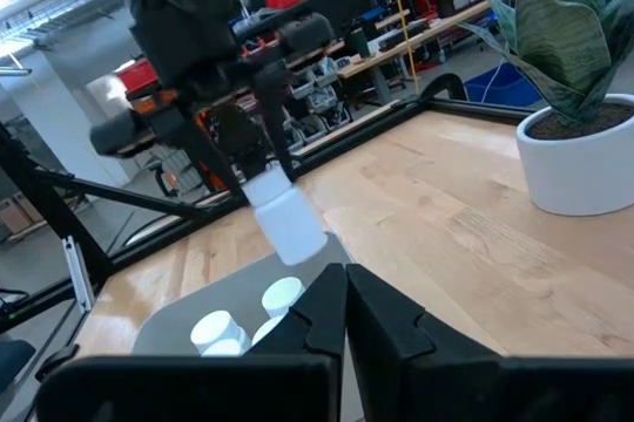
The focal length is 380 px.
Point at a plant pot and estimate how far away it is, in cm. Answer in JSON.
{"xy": [588, 171], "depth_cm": 30.7}
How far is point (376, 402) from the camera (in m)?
0.07
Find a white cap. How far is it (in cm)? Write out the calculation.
Location: (285, 291)
Edge pixels: (266, 311), (299, 279)
Size in the image = √((299 − 266)² + (311 − 279)²) = 46 px
Physical size ≈ 3.6 cm
Distance from the camera = focal length × physical size ÷ size in the image = 380 × 3.6 ÷ 46 = 29.7 cm
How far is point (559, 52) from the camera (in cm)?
27.4
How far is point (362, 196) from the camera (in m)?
0.56
